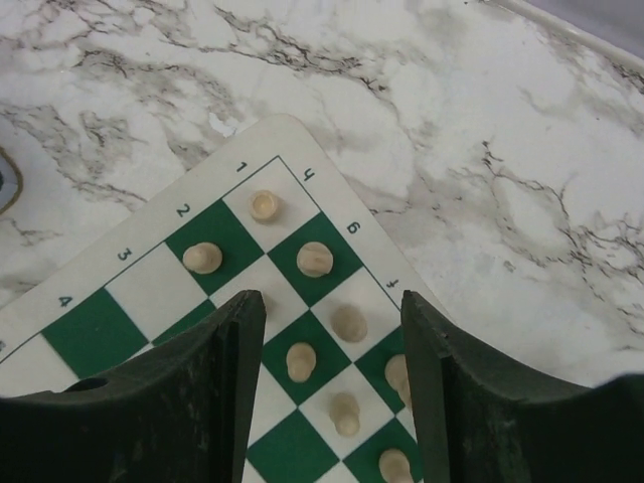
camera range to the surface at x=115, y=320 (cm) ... 22.7
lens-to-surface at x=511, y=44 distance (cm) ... 24.5
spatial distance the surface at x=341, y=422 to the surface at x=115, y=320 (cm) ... 12.8
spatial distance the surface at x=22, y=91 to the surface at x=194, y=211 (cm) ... 10.7
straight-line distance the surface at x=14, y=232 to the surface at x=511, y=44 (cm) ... 28.7
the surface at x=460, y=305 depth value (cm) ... 23.7
